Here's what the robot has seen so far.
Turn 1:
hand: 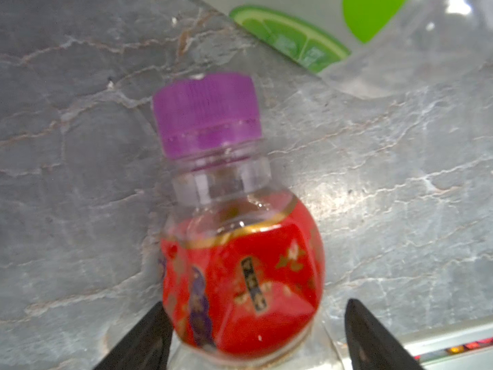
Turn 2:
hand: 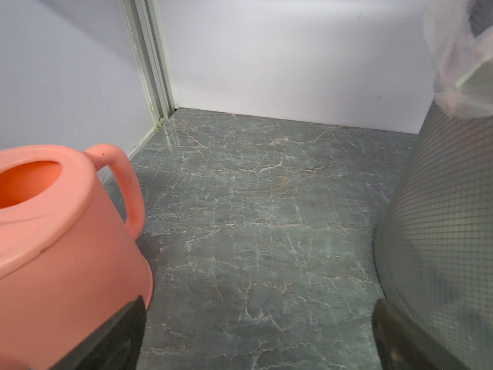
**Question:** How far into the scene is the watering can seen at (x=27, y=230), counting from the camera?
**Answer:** About 4.2 inches.

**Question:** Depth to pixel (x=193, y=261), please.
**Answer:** About 8.9 inches.

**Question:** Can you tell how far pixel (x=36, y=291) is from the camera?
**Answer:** About 4.4 inches.

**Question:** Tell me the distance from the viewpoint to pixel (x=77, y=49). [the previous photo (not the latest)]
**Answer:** About 3.5 inches.

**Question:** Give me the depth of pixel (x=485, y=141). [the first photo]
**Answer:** About 4.3 inches.

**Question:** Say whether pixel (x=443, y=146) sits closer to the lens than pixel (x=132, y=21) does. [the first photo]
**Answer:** No.

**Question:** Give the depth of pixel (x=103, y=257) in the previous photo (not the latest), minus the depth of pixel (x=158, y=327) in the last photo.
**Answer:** -3.0 inches.

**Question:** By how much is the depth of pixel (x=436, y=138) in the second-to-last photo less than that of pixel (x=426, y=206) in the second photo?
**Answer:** 1.7 inches.

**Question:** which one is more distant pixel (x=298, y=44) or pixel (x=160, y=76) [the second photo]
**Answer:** Pixel (x=160, y=76).

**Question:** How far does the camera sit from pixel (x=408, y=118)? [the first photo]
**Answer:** About 4.1 inches.

